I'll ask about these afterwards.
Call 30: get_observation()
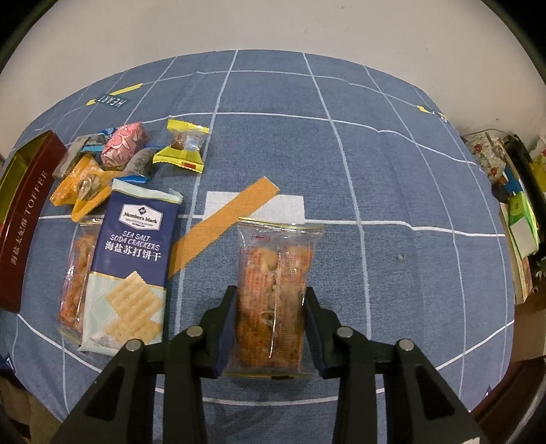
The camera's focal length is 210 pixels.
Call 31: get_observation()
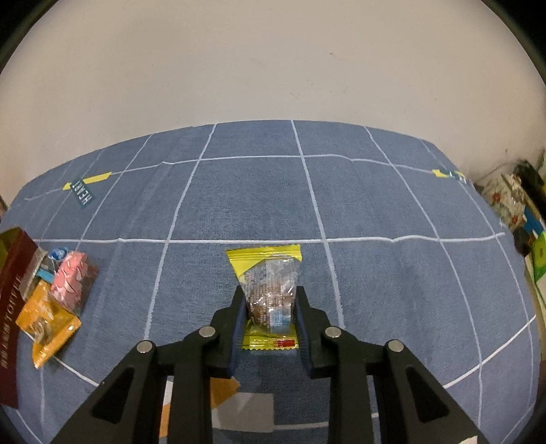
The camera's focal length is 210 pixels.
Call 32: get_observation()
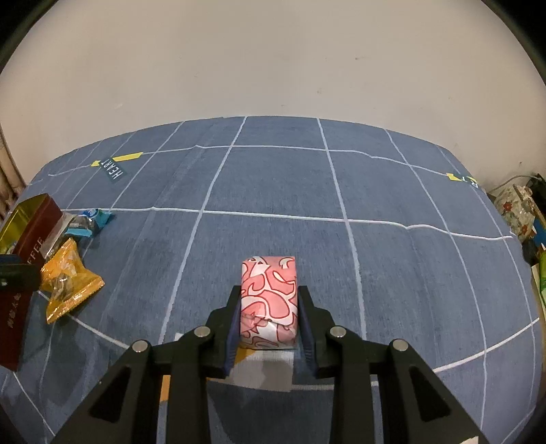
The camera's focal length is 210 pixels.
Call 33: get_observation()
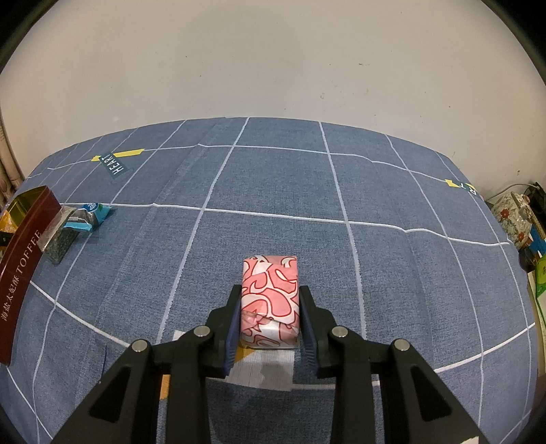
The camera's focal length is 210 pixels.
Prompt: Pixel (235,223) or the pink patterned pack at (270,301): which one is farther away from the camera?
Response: Pixel (235,223)

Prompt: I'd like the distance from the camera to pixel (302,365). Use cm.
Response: 10.0 cm

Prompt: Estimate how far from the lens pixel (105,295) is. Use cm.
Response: 11.9 cm

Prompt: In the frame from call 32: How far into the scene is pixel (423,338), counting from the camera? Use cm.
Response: 9.9 cm

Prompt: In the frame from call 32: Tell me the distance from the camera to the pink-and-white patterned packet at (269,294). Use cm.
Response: 10.3 cm

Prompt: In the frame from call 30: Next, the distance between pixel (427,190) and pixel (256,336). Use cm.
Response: 21.1 cm

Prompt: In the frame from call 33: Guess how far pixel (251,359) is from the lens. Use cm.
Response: 10.2 cm

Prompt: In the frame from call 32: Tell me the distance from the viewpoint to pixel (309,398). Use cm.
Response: 8.7 cm

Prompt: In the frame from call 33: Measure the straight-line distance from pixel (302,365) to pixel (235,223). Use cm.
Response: 11.5 cm

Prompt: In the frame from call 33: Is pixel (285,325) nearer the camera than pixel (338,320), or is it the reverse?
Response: Pixel (285,325)

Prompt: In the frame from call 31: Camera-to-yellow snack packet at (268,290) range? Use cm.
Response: 10.4 cm

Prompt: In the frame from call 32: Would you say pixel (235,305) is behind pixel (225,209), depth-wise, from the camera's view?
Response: No

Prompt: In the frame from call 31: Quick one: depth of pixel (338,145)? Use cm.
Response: 25.1 cm

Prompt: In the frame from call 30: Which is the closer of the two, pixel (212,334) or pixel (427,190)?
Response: Pixel (212,334)

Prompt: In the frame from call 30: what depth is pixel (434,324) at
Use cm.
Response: 12.0 cm

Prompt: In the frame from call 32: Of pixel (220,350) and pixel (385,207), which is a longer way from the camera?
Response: Pixel (385,207)

